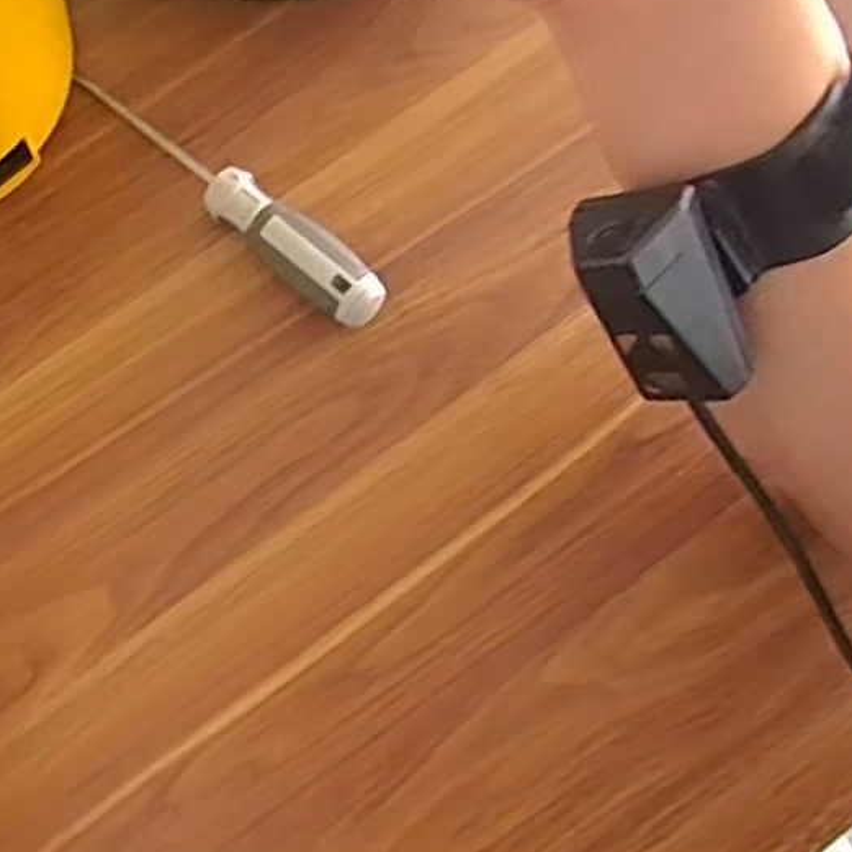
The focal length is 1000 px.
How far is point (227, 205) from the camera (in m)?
0.416
